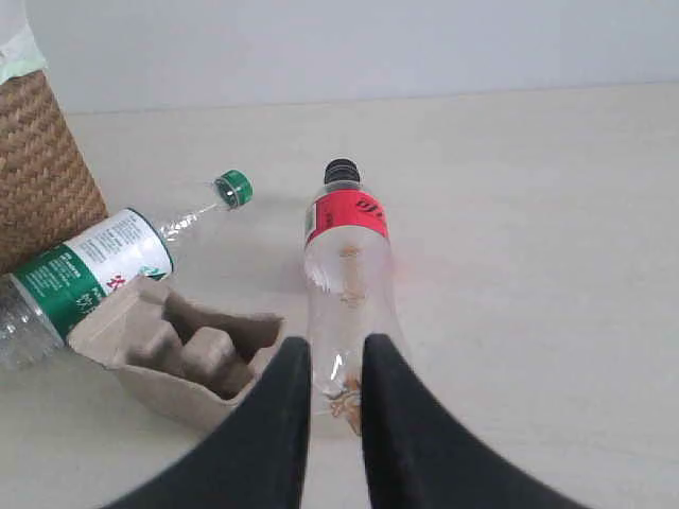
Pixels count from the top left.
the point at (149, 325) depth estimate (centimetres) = 32.1
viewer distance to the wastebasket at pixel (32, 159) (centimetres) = 39.5
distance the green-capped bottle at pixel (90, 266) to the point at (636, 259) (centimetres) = 38.4
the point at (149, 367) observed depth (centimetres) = 31.1
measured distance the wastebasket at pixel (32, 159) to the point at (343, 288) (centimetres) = 25.2
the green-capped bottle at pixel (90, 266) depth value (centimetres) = 36.3
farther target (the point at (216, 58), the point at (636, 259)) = point at (216, 58)
